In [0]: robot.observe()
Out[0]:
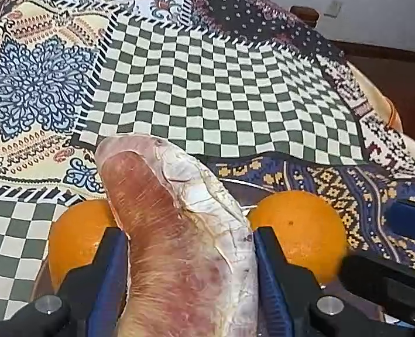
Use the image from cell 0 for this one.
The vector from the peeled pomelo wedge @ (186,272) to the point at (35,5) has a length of 0.365 metres.
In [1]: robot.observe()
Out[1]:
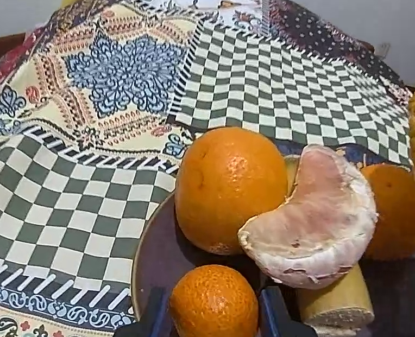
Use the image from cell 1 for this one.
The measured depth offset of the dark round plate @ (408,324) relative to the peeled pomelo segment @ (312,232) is 0.021 metres.
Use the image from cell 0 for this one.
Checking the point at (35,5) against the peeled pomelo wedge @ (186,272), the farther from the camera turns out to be the point at (35,5).
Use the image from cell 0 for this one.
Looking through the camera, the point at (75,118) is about 0.288 metres away.
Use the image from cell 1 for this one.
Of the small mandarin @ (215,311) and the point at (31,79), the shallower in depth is the small mandarin @ (215,311).
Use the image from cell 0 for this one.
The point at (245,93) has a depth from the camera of 0.353 metres.
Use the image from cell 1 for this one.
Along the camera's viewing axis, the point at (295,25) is 0.454 metres out.
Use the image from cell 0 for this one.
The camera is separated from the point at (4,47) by 0.306 metres.
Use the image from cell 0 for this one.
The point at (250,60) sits 0.401 metres from the camera.
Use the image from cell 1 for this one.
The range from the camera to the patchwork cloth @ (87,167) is 0.223 metres.
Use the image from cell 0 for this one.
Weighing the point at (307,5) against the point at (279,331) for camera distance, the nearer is the point at (279,331).
